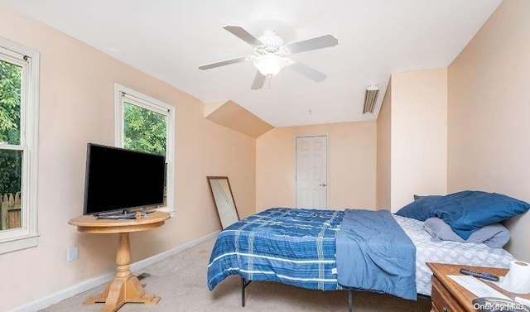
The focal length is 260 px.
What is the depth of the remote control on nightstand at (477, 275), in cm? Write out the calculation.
Edges: (459, 269), (499, 279)
Physical size: about 20.8 cm
Apparent size = sqrt((499 - 459)^2 + (279 - 269)^2) = 41 px
Distance from the camera = focal length * physical size / apparent size = 260 * 20.8 / 41 = 131.9 cm
